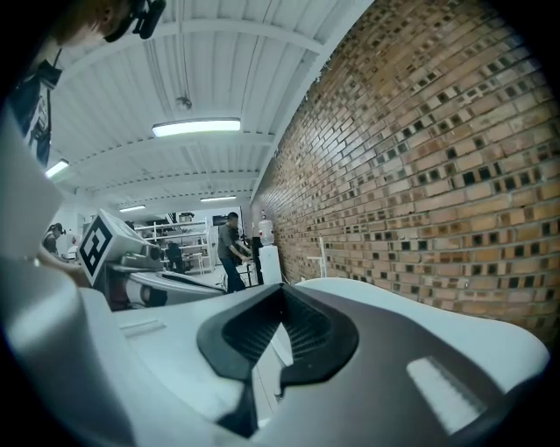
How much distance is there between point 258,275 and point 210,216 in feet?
10.830

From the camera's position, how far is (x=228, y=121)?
1289mm

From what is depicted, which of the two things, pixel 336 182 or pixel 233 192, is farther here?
pixel 233 192

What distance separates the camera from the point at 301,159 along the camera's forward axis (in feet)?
4.417

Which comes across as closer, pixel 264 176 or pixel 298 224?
pixel 298 224

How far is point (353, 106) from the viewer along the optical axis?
0.629m

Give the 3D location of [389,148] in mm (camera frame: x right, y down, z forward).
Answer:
(575, -395, 514)

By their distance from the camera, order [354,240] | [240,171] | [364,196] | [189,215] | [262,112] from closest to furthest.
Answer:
[364,196] → [354,240] → [262,112] → [240,171] → [189,215]

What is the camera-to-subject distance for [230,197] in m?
4.271

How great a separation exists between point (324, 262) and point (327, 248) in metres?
0.206

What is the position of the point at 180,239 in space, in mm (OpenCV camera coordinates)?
(-3469, 559, 3969)

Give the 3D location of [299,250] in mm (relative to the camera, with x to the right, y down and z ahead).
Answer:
(246, 348, 1659)

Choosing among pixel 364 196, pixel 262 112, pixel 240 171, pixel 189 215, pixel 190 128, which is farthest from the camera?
pixel 189 215

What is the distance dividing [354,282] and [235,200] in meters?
4.806

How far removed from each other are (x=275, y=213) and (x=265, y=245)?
2.009 feet

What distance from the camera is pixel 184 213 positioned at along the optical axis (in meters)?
4.102

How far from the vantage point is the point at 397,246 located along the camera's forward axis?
0.555m

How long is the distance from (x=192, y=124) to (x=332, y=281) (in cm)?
212.1

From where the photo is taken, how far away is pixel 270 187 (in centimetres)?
251.3

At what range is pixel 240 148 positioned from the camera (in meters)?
2.460

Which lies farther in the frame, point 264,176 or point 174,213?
point 174,213

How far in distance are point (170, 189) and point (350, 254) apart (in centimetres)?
499.9

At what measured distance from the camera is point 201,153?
2272 millimetres
